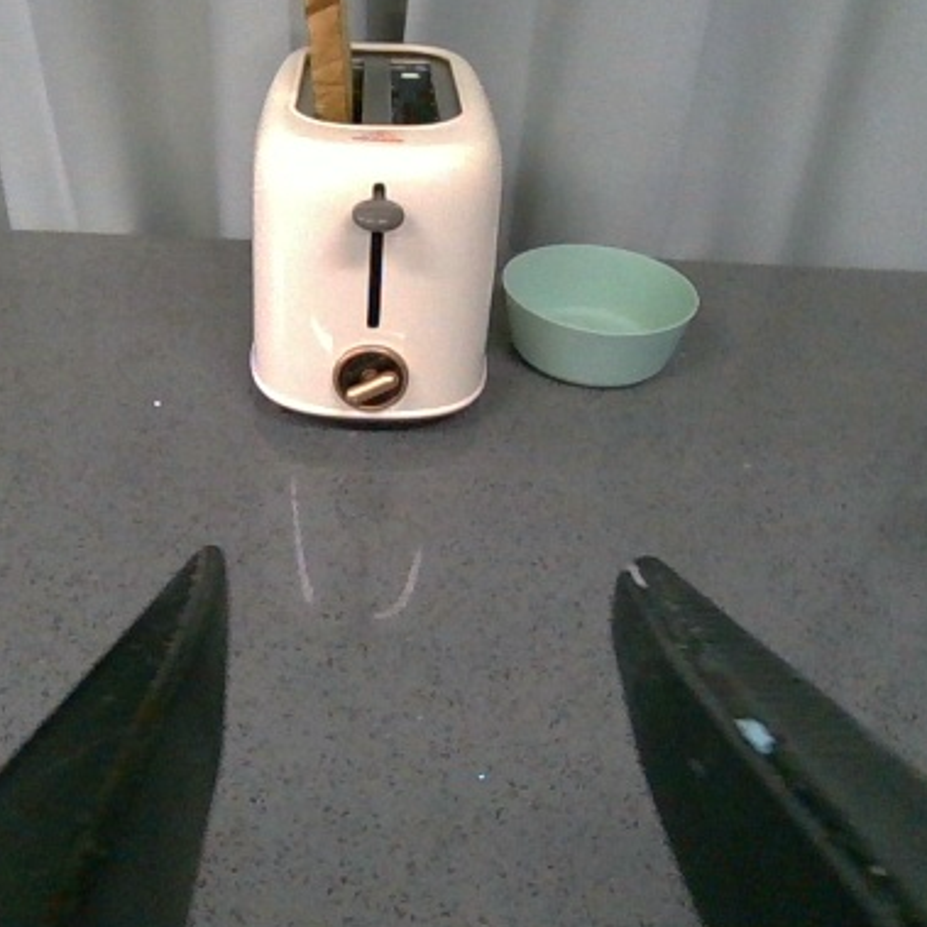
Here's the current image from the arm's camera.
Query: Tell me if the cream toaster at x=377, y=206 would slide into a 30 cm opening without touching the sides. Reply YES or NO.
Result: YES.
